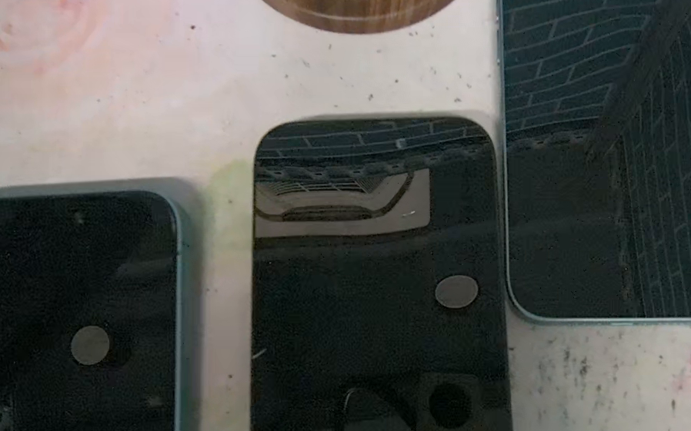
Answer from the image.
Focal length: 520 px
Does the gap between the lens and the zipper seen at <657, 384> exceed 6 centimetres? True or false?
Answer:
Not in the image.
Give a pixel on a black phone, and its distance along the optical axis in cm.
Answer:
<384, 391>, 14.2 centimetres
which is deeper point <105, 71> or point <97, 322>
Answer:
point <105, 71>
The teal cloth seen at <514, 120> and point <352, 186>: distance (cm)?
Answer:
Not in this picture.
